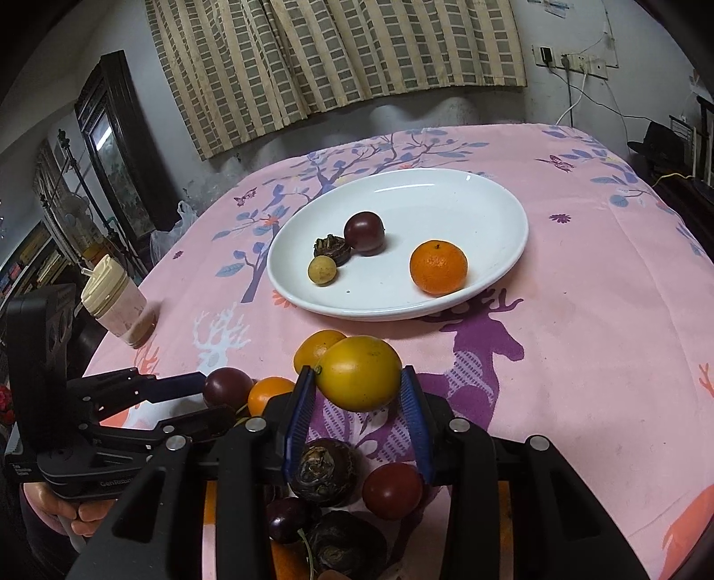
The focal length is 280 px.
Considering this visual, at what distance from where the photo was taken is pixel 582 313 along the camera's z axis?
15.4 centimetres

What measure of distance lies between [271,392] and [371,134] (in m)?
1.076

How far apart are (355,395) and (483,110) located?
109.8 cm

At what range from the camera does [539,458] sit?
5.6 centimetres

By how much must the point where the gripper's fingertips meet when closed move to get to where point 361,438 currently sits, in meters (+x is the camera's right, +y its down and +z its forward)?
(0.001, 0.045, 0.024)

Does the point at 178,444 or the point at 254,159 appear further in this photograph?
the point at 254,159

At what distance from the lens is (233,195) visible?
0.581m

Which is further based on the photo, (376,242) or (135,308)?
(135,308)

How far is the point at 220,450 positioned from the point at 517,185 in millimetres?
393

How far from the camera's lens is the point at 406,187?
329 mm

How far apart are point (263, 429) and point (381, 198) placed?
316mm

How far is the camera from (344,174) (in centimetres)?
44.6

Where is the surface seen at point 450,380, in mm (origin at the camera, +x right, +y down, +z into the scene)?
(57, 48, 161)

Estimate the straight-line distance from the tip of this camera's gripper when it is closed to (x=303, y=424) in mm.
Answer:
45

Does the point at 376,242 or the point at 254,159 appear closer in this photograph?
the point at 376,242

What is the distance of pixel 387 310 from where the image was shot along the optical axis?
0.168 meters

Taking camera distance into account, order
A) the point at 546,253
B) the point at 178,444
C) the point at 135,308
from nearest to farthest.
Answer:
the point at 178,444, the point at 546,253, the point at 135,308

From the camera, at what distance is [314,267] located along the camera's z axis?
0.788 ft

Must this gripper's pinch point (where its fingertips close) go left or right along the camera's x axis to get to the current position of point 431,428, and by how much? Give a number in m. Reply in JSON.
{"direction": "right", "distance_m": 0.022}

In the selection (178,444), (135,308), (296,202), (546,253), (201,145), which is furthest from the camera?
(201,145)

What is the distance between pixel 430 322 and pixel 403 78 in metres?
0.919

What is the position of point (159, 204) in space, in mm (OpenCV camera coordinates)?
(-1149, -573, 1197)

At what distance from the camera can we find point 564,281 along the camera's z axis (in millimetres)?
177

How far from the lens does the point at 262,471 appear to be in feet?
0.208

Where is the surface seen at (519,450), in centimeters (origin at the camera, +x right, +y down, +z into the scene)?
(4.9, 4.5, 6.5)

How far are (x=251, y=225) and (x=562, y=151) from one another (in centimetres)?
58.4

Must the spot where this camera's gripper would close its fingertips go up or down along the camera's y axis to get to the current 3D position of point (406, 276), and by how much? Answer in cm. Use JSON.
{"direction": "up", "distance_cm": 6.0}
